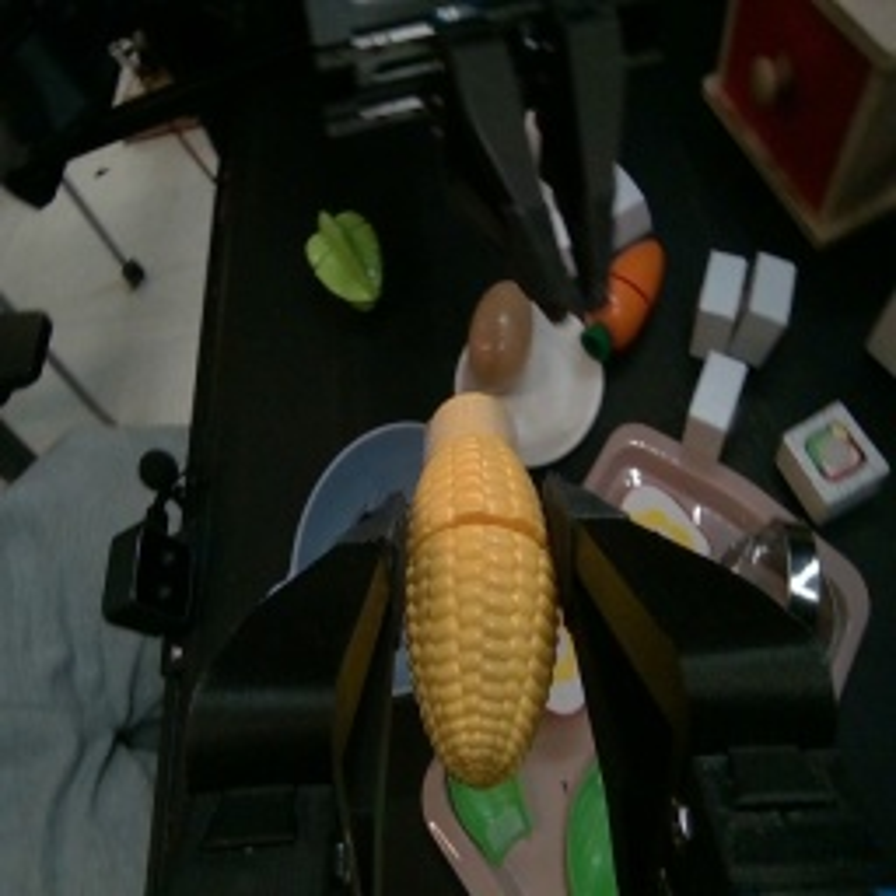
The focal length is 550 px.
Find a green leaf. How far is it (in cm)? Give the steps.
Pixel: (344, 253)
Edges: (309, 260), (379, 260)
Size in the image = 379 − 309 = 70 px
Physical size ≈ 5.8 cm
Depth = focal length × physical size / size in the image = 550 × 5.8 / 70 = 45.6 cm
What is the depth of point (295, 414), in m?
0.418
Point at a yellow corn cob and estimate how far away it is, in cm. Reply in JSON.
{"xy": [481, 575], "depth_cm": 11.7}
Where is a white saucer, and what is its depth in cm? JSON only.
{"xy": [554, 404], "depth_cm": 36.0}
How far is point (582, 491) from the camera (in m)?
0.131
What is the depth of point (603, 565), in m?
0.100
